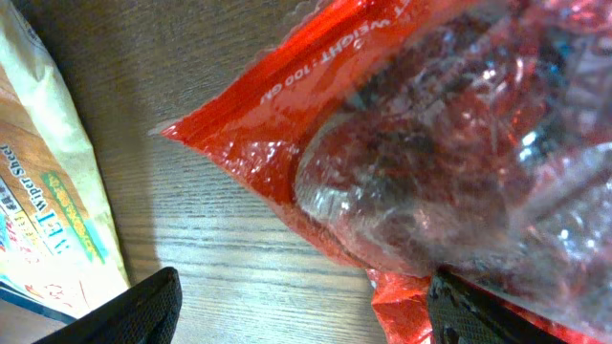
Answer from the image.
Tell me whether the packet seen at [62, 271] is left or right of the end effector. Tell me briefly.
Left for the packet seen at [62, 271].

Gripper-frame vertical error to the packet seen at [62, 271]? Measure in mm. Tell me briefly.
Go 36 millimetres down.

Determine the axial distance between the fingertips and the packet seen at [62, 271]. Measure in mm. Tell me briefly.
43 millimetres from the fingertips.

